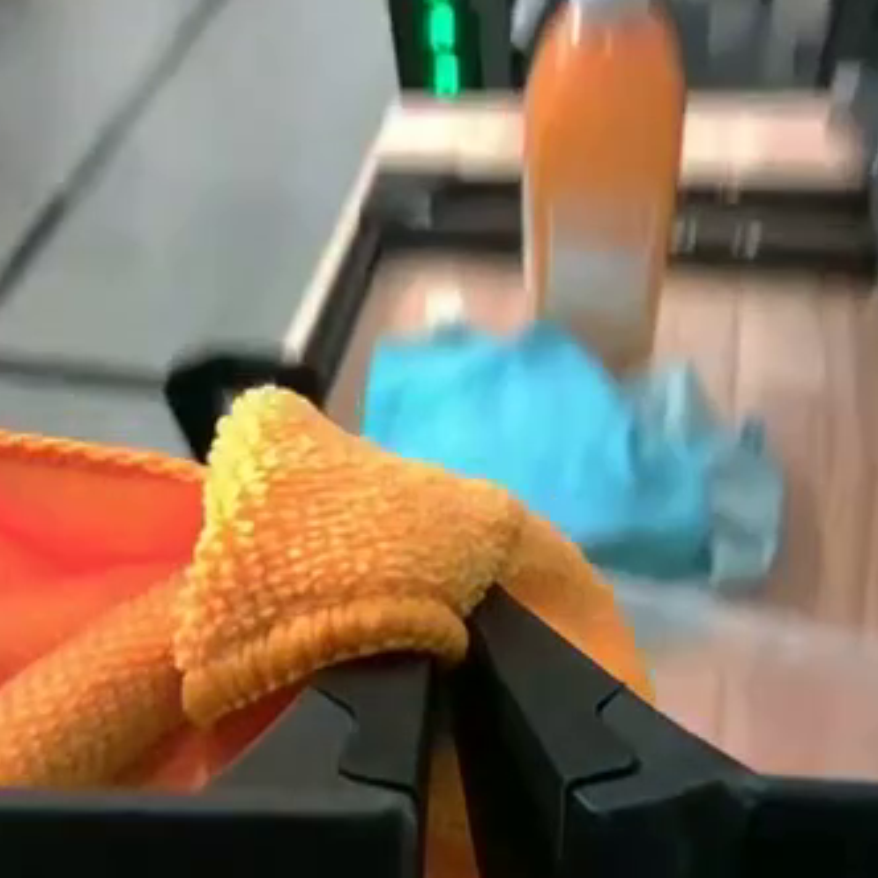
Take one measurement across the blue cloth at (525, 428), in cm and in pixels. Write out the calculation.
Physical size ≈ 22.0 cm
Edge pixels: (371, 380), (780, 509)
Size in the image = √((780 - 371)² + (509 - 380)²) = 429 px
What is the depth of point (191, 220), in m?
2.19
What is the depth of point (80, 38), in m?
2.96
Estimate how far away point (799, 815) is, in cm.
3.6
